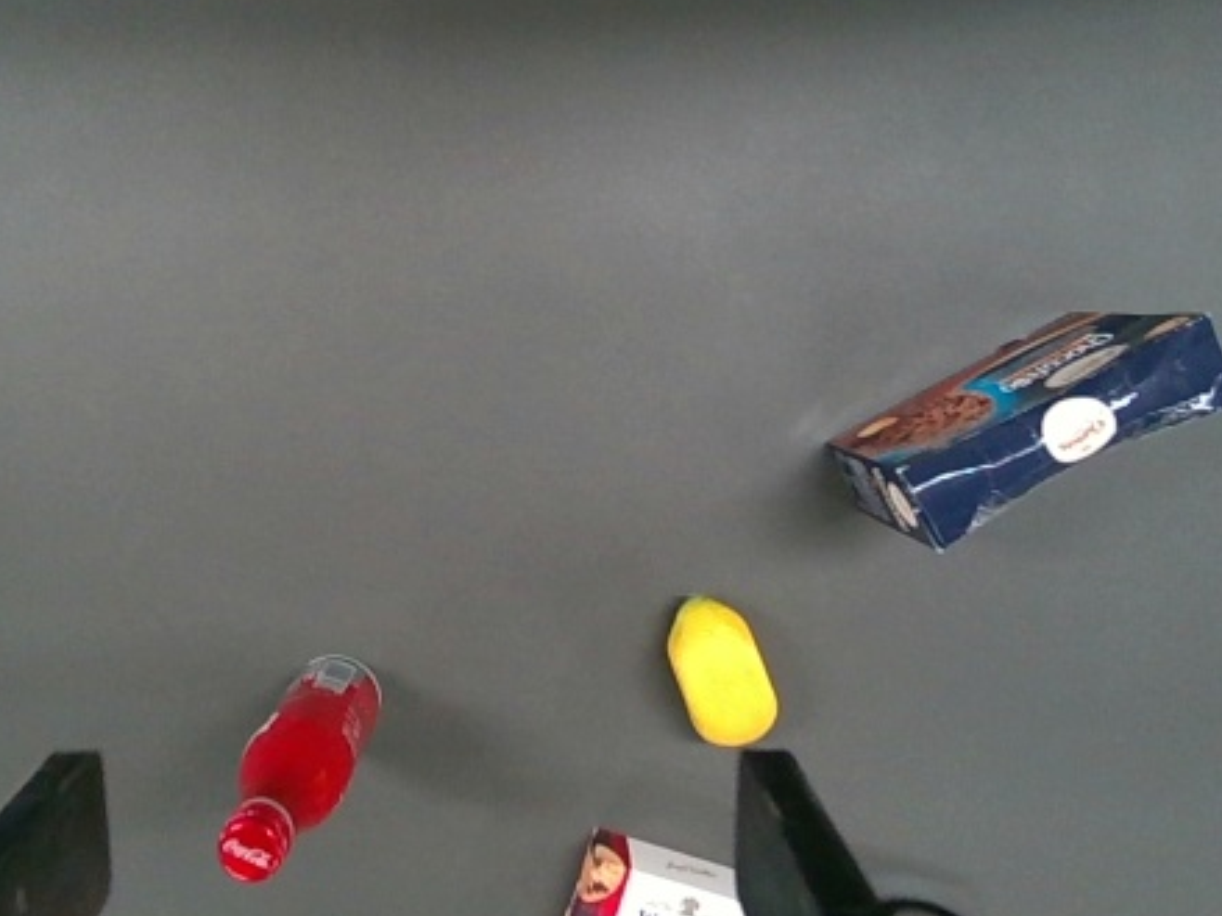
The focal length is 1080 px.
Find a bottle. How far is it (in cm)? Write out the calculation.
Location: (302, 761)
Endpoints: (246, 747), (345, 792)
Span in the image = √((345 − 246)² + (792 − 747)²) = 109 px
Real span ≈ 5.2 cm
Distance = focal length × real span / span in the image = 1080 × 5.2 / 109 = 51.5 cm
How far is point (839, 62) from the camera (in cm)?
59.2
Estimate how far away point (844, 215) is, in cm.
59.7
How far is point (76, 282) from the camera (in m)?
0.616
